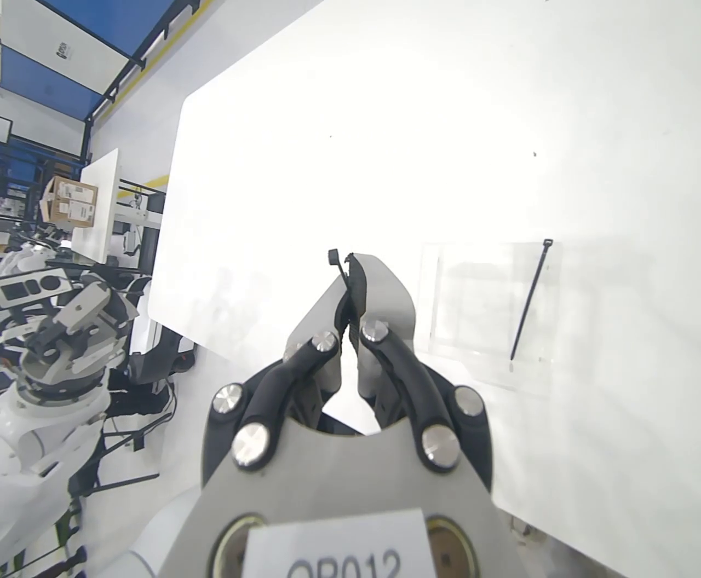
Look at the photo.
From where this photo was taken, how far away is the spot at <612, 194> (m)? 0.183m
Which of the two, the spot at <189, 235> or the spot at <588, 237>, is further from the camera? the spot at <189, 235>
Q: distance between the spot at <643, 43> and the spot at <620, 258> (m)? 0.161m
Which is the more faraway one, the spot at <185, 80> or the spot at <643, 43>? the spot at <185, 80>
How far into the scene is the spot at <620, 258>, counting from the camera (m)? 0.176m
